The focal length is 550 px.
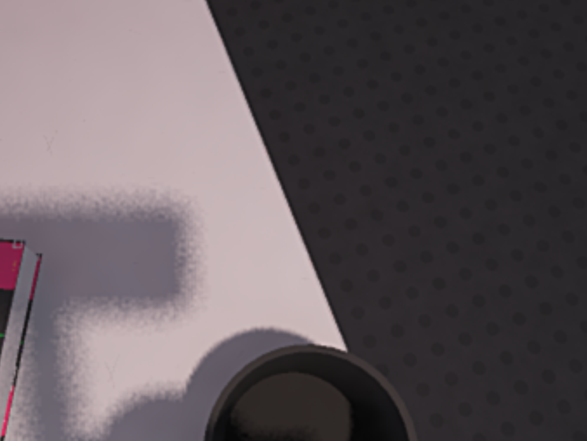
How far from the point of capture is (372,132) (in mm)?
1163

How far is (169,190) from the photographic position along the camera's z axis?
347mm

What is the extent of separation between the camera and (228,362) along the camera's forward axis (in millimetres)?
313

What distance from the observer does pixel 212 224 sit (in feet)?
1.120

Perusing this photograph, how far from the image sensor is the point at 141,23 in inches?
15.35

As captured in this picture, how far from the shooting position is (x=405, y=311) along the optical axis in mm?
1036

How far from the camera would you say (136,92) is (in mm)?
370

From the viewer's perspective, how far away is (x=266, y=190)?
35.2 centimetres

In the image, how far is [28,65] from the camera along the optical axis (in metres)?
0.372
